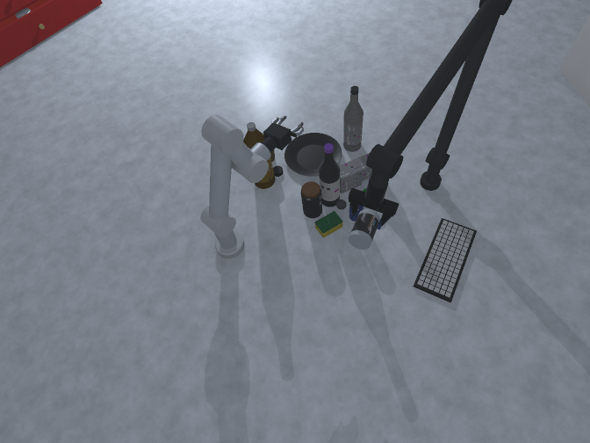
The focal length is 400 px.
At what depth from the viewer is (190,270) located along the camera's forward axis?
1470 millimetres

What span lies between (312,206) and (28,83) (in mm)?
1761

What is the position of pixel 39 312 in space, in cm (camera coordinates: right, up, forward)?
(-90.3, -32.0, 143.7)

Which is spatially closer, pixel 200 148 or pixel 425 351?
pixel 425 351

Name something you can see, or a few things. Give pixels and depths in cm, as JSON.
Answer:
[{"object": "sponge", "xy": [328, 224], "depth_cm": 147.3}, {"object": "plate", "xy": [310, 153], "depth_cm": 171.3}, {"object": "keyboard", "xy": [445, 259], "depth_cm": 138.2}, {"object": "box", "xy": [354, 173], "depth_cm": 151.8}]

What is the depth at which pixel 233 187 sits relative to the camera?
5.436ft

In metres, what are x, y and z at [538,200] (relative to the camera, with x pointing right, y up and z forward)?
(0.922, 0.079, 1.489)

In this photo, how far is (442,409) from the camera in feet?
3.775

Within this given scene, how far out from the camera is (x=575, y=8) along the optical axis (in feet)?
6.868

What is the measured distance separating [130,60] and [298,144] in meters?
1.150

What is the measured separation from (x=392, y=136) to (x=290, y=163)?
0.785 meters

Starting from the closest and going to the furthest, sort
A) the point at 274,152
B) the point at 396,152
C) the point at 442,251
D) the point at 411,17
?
the point at 396,152, the point at 442,251, the point at 274,152, the point at 411,17

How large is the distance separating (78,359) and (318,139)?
121.7 cm

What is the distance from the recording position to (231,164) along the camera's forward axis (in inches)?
47.11

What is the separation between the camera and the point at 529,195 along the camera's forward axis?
4.938ft

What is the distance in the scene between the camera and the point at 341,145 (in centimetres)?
172.6

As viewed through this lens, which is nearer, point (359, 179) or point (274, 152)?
point (359, 179)

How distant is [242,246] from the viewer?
4.850 feet
